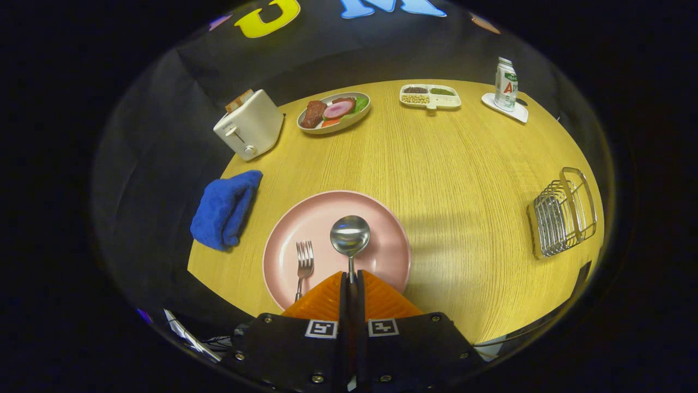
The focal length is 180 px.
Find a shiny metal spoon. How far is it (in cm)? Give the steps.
Location: (349, 236)
Endpoints: (339, 253), (370, 238)
Size in the image = √((370 − 339)² + (253 − 238)²) = 34 px
Physical size ≈ 3.2 cm
Depth = focal length × physical size / size in the image = 180 × 3.2 / 34 = 16.9 cm
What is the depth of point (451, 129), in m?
0.28
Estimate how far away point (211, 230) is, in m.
0.23
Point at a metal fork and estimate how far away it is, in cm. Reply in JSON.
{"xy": [303, 262], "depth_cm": 21.0}
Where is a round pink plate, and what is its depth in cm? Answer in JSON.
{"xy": [381, 256], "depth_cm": 18.9}
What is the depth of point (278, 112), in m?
0.44
